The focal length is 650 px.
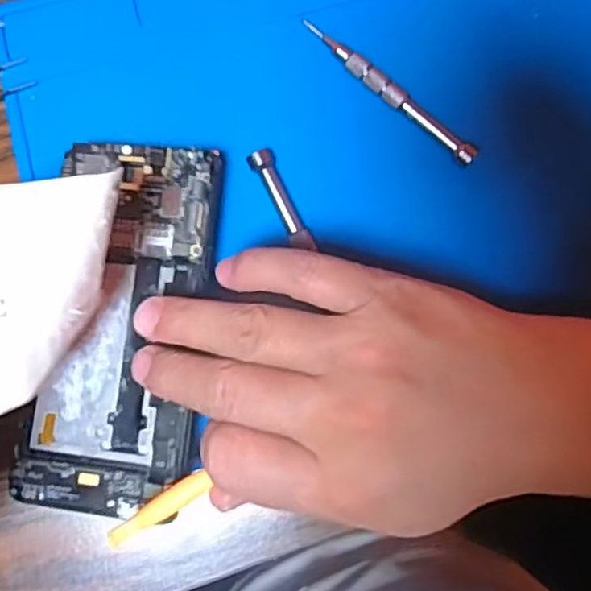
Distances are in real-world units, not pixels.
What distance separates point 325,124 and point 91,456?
0.173 m

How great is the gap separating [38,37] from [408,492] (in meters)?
0.254

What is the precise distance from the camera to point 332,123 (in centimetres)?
29.6

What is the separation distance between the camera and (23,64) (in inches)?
11.59

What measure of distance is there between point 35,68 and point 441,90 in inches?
7.67

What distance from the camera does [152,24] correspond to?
29.5 centimetres

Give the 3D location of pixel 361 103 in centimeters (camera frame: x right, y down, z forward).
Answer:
(3.2, -9.2, 29.2)

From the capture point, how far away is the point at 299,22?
292 millimetres

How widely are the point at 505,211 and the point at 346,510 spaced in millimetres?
148

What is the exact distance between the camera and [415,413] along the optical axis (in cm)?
22.3

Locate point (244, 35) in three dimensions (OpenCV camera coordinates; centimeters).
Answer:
(-2.5, -12.6, 29.4)

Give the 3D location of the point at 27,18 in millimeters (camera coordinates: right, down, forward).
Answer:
(-130, -135, 295)

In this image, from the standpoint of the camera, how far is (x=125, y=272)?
283 mm

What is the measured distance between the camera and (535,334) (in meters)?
0.258

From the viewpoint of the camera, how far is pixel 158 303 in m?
0.259

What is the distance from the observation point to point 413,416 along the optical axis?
0.223 meters

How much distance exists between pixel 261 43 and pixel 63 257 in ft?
0.477

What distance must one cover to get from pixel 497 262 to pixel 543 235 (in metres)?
0.025
